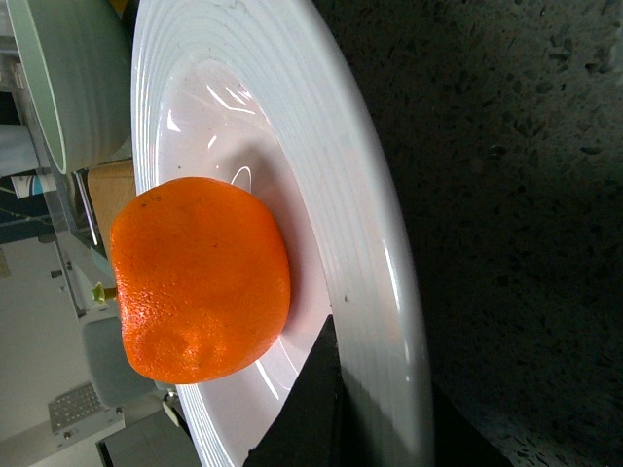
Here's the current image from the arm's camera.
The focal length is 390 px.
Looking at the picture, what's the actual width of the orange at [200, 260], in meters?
Around 0.056 meters
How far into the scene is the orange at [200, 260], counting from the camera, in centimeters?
Around 12.2 centimeters
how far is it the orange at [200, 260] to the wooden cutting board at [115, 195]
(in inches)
Around 9.2 inches
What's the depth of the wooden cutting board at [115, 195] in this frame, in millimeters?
Around 315 millimeters
